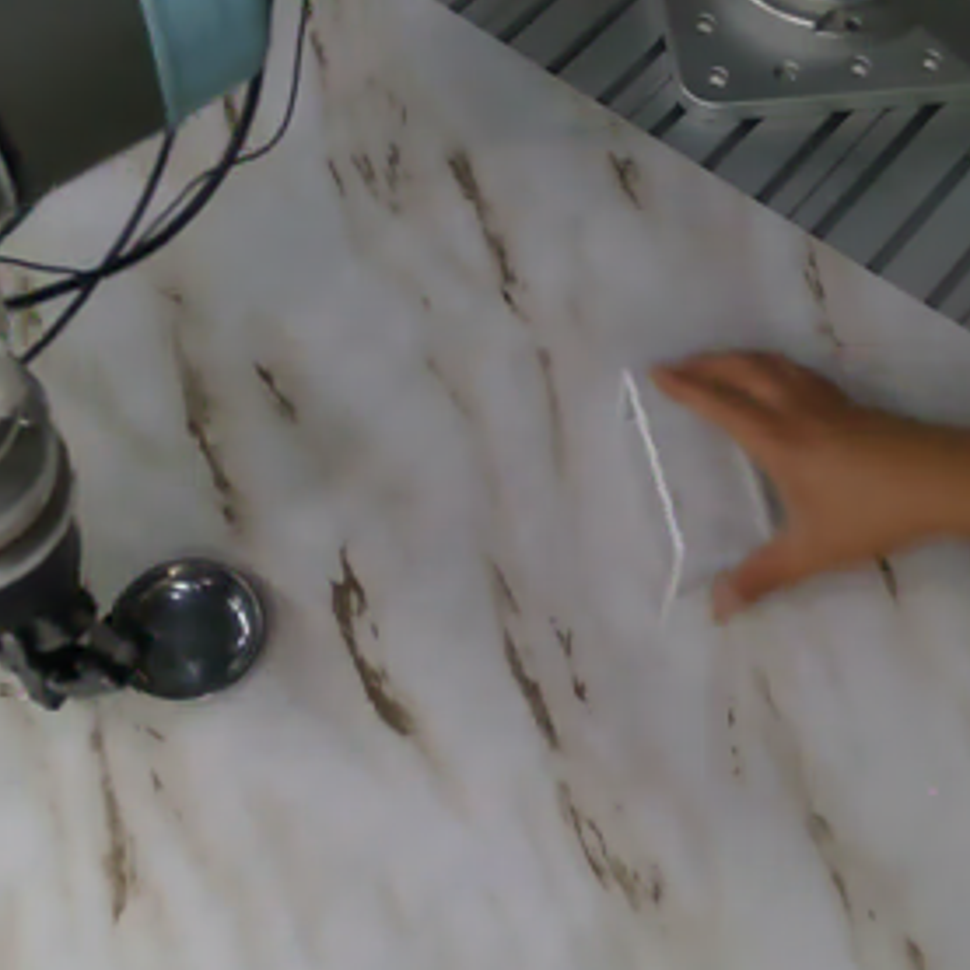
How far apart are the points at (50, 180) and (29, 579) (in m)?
0.187
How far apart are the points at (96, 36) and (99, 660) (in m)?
0.287
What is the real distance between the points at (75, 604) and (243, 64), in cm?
25.3
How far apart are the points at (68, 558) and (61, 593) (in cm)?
1.5
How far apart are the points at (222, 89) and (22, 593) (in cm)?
22.2
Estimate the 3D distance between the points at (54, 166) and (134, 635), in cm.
24.6
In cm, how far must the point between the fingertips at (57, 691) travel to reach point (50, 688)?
2.3
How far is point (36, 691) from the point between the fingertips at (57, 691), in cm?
2.4
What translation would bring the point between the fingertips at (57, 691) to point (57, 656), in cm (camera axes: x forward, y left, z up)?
-4.8, -1.3, 2.2
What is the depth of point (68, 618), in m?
0.658
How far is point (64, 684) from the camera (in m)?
0.701
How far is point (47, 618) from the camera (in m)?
0.649
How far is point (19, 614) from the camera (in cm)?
63.1
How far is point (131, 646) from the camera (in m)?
0.672
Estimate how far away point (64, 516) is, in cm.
63.2
